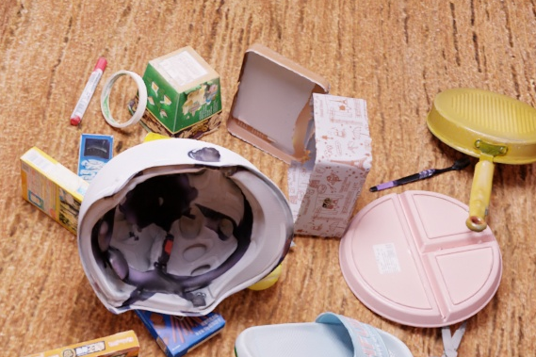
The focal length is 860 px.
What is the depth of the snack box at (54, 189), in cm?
117.6
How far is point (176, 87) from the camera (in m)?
1.260
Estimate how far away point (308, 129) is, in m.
1.175
